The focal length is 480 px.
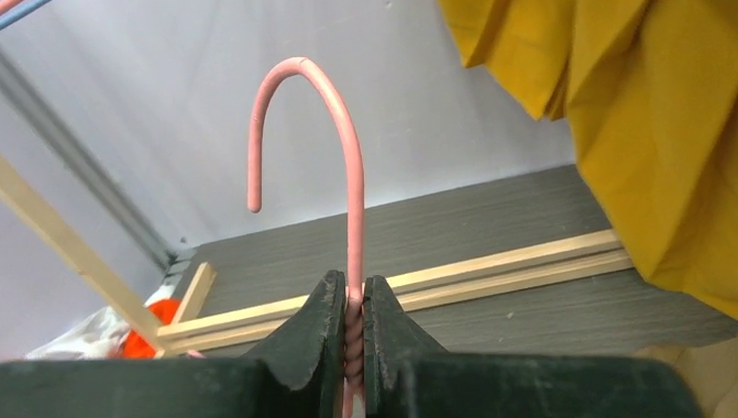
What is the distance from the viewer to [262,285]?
23.99 inches

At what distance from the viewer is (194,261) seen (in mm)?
721

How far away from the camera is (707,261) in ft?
1.10

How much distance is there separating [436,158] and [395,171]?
2.23 inches

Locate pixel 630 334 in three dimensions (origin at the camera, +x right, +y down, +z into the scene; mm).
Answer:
(208, 100, 375)

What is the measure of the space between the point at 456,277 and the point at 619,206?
0.497 ft

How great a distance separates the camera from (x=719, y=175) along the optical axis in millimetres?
286

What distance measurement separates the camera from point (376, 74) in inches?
22.07

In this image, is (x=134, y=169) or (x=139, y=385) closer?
(x=139, y=385)

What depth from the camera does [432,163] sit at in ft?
2.04

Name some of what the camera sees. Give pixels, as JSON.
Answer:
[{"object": "hook", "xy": [334, 98]}]

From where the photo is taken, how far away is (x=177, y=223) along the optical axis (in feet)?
2.47

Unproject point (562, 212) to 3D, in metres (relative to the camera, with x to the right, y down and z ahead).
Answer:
(0.207, 0.004, 0.513)

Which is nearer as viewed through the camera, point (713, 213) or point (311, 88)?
point (713, 213)

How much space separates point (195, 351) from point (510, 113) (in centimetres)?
46.7

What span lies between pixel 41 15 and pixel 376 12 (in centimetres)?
40.3

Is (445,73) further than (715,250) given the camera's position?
Yes

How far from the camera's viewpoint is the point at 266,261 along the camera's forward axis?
0.65 metres
